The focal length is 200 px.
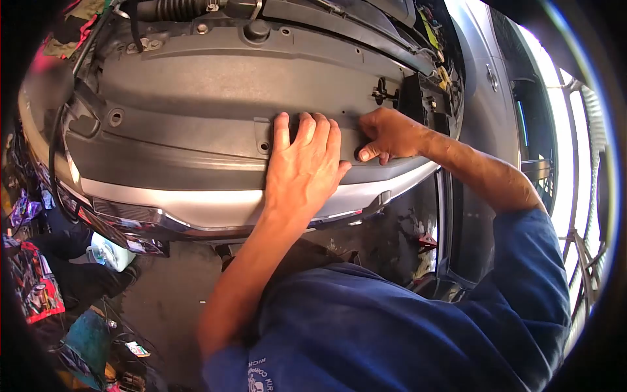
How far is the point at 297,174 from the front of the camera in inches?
9.02

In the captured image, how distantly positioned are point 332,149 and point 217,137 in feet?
0.446

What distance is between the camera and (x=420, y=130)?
236mm

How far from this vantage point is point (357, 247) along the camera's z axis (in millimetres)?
1739

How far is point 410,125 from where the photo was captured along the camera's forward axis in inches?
9.55

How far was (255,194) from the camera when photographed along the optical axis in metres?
0.253

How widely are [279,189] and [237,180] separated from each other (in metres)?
0.052

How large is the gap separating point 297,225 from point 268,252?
4.8 centimetres

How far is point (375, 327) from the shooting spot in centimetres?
15.9

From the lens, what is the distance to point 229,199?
0.234 meters

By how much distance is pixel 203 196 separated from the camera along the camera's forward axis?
212 mm

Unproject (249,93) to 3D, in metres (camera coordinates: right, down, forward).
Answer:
(-0.075, -0.134, 0.230)

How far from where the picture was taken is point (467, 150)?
19.9 centimetres

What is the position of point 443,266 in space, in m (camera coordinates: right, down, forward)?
(1.427, 0.745, 1.657)

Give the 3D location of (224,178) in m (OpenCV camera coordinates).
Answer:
(-0.096, -0.019, 0.218)
